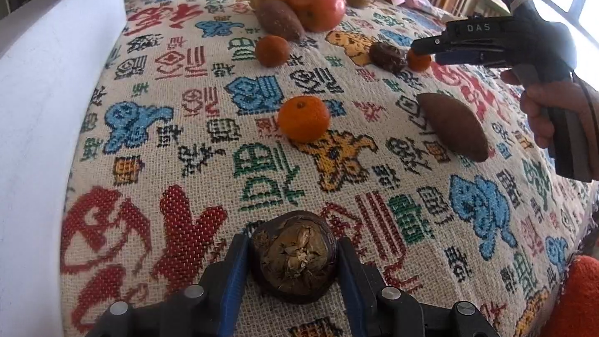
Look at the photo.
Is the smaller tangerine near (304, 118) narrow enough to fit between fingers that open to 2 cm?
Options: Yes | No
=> No
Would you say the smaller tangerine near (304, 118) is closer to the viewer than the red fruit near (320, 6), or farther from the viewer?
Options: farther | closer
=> closer
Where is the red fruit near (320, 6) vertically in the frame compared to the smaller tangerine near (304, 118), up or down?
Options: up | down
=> up
